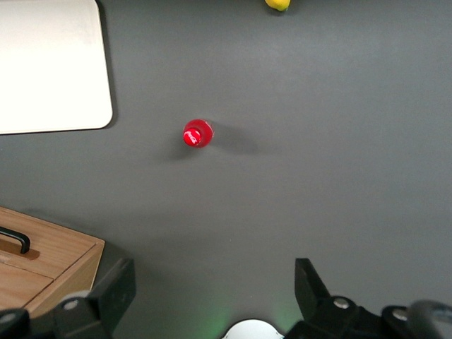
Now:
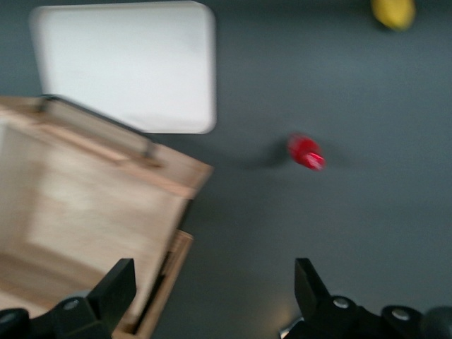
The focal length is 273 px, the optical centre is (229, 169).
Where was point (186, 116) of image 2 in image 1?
[85, 110]
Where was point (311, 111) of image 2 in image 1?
[213, 97]
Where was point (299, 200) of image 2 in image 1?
[214, 191]
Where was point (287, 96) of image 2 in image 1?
[187, 83]
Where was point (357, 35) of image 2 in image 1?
[248, 18]
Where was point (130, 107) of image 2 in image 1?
[24, 105]
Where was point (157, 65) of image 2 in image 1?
[48, 59]
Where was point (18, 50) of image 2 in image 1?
out of view
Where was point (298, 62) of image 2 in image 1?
[193, 48]
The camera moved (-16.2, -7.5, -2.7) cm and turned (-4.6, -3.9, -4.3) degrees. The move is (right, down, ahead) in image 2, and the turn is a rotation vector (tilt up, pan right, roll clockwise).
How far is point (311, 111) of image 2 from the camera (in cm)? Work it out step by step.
In image 1: (213, 97)
Lens distortion: small
Without the rotation = (213, 97) rotated by (4.6, 3.9, 4.3) degrees = (238, 73)
Disparity in x = 238 - 311 = -73 px
Pixels from centre = 238 - 229 = 9 px
Depth = (focal length * move right - pixels from centre * move ahead) / disparity = (273 * (-16.2) - 9 * (-2.7)) / (-73) = (-4422.6 - (-24.3)) / (-73) = -4398.3 / (-73) = 60.3 cm
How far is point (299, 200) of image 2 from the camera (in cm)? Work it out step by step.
In image 1: (214, 191)
Lens distortion: small
Without the rotation = (214, 191) rotated by (4.6, 3.9, 4.3) degrees = (232, 169)
Disparity in x = 232 - 299 = -67 px
Pixels from centre = 232 - 229 = 3 px
Depth = (focal length * move right - pixels from centre * move ahead) / disparity = (273 * (-16.2) - 3 * (-2.7)) / (-67) = (-4422.6 - (-8.1)) / (-67) = -4414.5 / (-67) = 65.9 cm
